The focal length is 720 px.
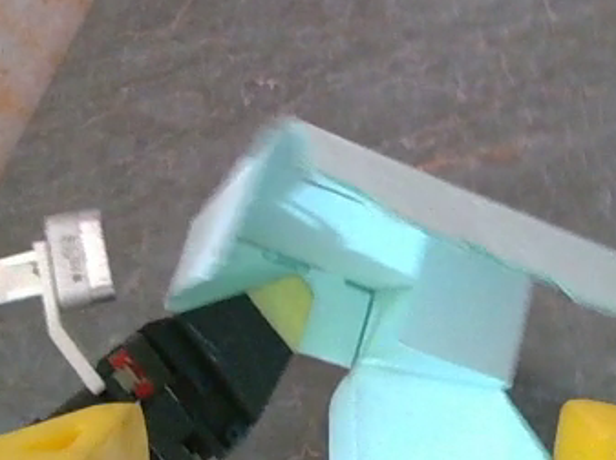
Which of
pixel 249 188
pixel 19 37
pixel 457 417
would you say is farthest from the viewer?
pixel 19 37

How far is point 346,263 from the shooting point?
0.218m

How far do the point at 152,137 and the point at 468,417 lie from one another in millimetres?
443

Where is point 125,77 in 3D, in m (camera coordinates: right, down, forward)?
(-0.174, -0.146, 0.681)

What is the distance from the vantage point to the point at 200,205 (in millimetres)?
564

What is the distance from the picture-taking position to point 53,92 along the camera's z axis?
0.734 meters

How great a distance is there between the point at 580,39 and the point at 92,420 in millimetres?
432

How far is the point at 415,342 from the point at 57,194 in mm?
523

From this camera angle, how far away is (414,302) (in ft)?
0.718

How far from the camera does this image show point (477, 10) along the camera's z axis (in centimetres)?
49.2

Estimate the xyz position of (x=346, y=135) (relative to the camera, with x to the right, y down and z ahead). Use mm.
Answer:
(28, -68, 509)

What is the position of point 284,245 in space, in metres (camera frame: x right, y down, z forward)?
(-0.007, 0.004, 0.214)

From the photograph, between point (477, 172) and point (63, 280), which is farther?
point (477, 172)

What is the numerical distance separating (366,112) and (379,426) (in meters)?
0.252

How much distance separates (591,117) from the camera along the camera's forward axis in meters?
0.419

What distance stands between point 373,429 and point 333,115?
0.262 m

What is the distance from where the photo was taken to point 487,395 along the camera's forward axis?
0.796 feet

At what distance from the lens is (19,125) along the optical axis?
0.766 m

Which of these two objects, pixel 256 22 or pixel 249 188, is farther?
pixel 256 22

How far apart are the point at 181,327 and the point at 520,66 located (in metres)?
0.283

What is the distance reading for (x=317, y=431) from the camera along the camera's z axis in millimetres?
442

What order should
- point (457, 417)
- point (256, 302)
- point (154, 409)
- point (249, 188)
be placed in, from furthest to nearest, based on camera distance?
point (256, 302) > point (154, 409) > point (457, 417) > point (249, 188)

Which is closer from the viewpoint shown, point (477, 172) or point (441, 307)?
point (441, 307)
